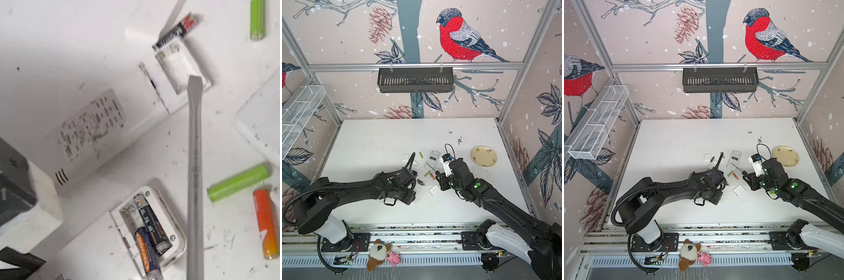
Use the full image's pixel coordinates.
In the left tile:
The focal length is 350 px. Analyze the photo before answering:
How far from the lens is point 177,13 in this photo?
1.042ft

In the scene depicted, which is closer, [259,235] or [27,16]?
[259,235]

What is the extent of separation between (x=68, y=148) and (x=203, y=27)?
0.480ft

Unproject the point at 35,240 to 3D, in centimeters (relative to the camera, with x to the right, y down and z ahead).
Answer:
(-4.9, 4.7, 17.4)

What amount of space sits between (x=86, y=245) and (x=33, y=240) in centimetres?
8.4

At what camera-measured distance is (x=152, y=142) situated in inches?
11.02

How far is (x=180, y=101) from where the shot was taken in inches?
10.77

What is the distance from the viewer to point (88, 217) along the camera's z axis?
282 millimetres

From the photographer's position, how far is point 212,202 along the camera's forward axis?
23.7 centimetres

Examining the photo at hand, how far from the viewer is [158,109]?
0.270 m

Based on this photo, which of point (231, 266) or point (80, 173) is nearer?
point (231, 266)

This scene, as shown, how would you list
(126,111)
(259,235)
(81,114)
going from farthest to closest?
(81,114) → (126,111) → (259,235)

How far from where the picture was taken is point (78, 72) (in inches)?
13.78

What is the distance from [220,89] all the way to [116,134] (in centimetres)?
8.7

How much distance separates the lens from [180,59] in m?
0.296

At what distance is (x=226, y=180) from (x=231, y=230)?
3.2 cm

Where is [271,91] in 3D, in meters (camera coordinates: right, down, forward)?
(0.091, -0.030, 0.231)
